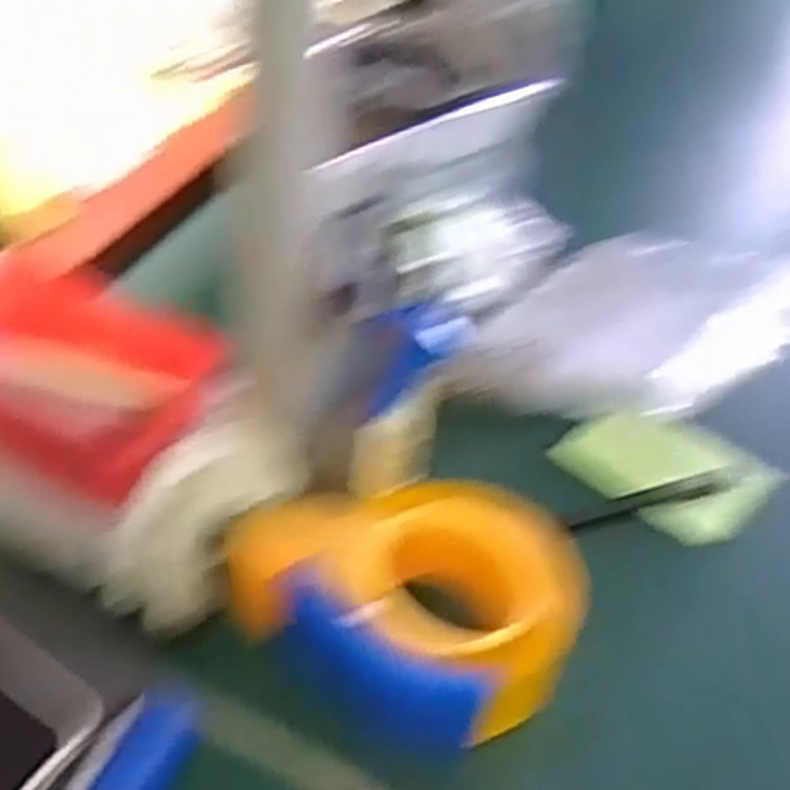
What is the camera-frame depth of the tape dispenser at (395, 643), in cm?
52.4
